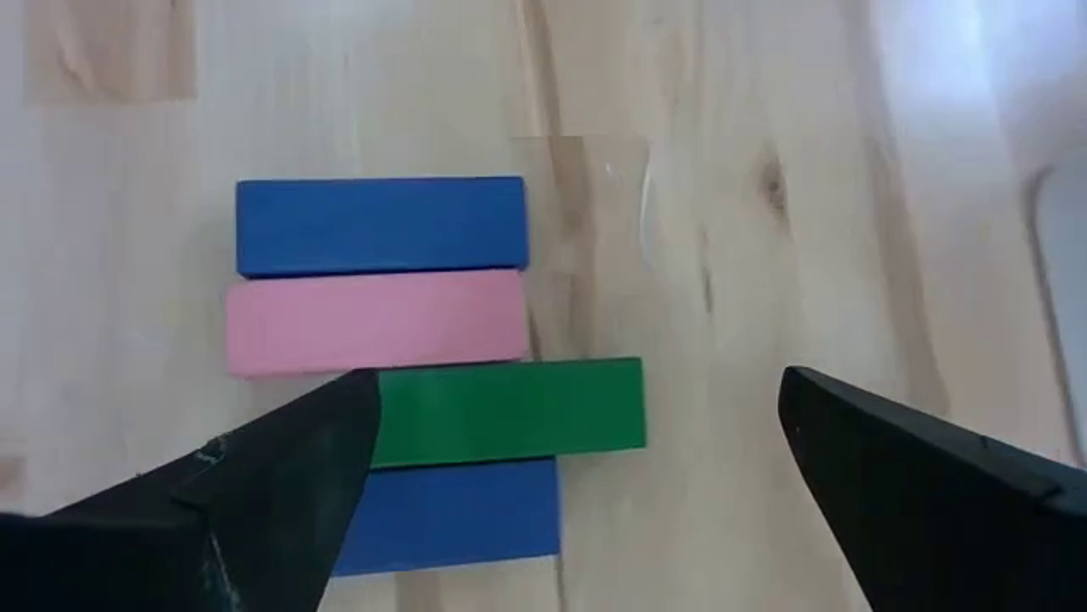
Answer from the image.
distance from camera to the blue block at column 352, row 226: 14 cm
distance from camera to the pink bar at column 337, row 323: 14 cm
distance from camera to the green block at column 500, row 410: 14 cm
direct distance the pink bar at column 337, row 323–the green block at column 500, row 410: 5 cm
the pink bar at column 337, row 323 width: 2 cm
the pink bar at column 337, row 323 estimated length: 7 cm
